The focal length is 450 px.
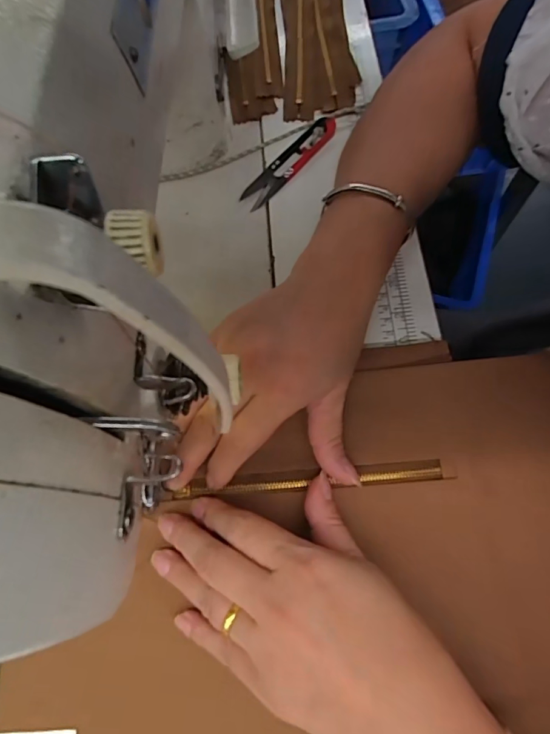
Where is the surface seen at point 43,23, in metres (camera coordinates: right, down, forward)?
(-0.059, -0.087, 0.111)

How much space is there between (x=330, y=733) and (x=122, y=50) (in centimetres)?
28.3

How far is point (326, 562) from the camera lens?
21.9 centimetres

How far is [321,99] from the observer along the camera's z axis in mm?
387

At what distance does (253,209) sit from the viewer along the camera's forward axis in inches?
13.96

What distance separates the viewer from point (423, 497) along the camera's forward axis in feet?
0.89

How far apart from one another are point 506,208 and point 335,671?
0.81 m

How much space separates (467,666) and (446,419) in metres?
0.13

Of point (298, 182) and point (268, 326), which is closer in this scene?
point (268, 326)

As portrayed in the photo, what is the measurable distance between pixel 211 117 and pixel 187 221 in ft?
0.26

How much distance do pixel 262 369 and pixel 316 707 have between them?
0.516 feet

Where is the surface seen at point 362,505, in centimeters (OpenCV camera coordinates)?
(5.3, 8.3, 27.2)

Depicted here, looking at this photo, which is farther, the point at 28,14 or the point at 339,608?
the point at 339,608

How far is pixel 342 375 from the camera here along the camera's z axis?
0.26m

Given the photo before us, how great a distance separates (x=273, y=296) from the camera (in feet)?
0.88

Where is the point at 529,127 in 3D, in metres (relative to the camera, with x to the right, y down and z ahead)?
(0.166, -0.157, 0.293)

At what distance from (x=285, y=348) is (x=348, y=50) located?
334mm

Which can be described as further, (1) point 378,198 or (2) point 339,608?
(1) point 378,198

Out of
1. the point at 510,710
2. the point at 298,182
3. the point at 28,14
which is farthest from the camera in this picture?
the point at 298,182

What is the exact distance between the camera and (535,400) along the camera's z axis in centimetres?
28.6

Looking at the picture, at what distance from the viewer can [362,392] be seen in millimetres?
294

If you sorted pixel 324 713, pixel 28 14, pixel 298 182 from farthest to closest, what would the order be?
pixel 298 182 > pixel 324 713 > pixel 28 14

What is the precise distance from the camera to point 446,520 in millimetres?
265
